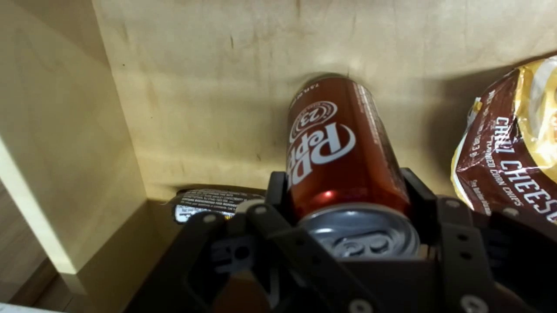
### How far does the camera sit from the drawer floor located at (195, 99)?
The drawer floor located at (195, 99) sits about 224 millimeters away.

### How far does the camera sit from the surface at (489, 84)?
The surface at (489, 84) sits about 190 millimeters away.

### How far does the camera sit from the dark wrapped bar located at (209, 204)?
The dark wrapped bar located at (209, 204) sits about 250 millimeters away.

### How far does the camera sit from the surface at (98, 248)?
The surface at (98, 248) sits about 225 millimeters away.

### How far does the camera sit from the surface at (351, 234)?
The surface at (351, 234) sits about 126 millimeters away.

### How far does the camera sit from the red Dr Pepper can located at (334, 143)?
The red Dr Pepper can located at (334, 143) sits about 145 millimeters away.

